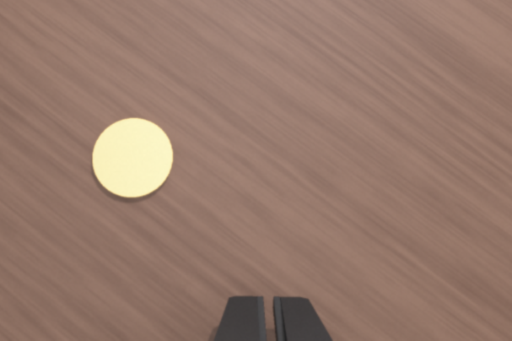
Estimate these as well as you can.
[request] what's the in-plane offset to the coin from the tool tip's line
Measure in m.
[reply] 0.040 m left and 0.029 m up
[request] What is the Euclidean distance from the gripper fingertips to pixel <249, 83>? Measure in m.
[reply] Around 0.066 m
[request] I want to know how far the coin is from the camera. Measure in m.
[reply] Around 0.136 m
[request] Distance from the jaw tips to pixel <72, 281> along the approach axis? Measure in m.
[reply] Around 0.005 m
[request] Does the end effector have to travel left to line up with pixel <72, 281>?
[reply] Yes
